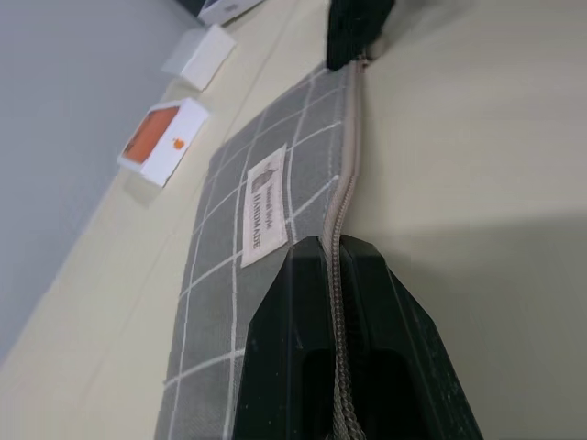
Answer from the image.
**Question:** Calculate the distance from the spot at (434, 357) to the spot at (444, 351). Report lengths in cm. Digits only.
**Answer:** 0.3

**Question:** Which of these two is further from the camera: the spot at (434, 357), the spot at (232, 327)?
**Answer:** spot at (232, 327)

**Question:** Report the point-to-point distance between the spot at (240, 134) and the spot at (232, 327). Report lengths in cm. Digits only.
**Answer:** 13.6

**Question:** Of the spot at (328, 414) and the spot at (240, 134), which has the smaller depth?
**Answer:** spot at (328, 414)

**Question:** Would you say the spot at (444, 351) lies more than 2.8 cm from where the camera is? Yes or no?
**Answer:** Yes.

